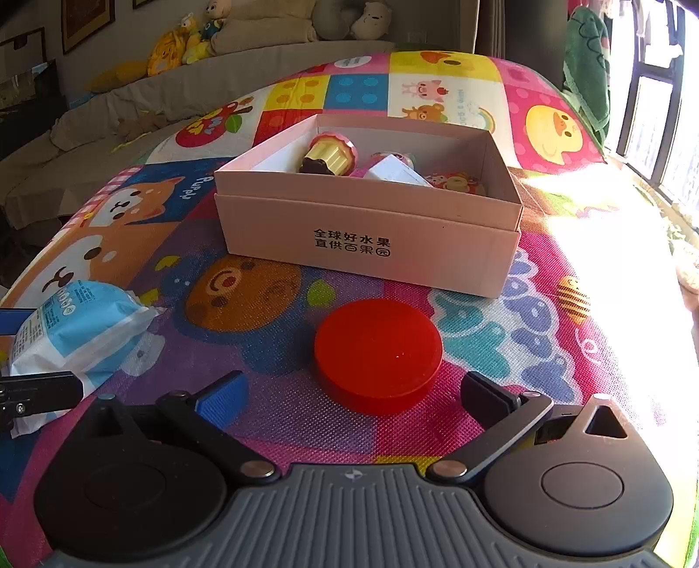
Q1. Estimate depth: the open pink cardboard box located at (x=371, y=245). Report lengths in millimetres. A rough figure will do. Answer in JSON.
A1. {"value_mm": 202}

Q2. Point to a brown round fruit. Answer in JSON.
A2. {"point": null}

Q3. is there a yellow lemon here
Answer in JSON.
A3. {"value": false}

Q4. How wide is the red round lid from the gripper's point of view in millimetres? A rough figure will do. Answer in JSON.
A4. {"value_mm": 62}

